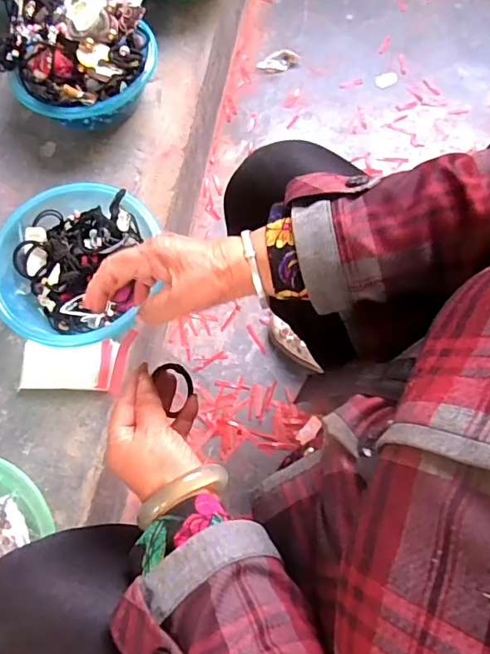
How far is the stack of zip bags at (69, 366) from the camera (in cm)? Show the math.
Edge pixels: (22, 364), (115, 366)
Real size ≈ 12.3 cm
Size in pixels = √((115 - 22)² + (366 - 364)²) = 93 px
Focal length ≈ 500 px
Depth = focal length · real size / size in pixels = 500 · 12.3 / 93 = 66.1 cm
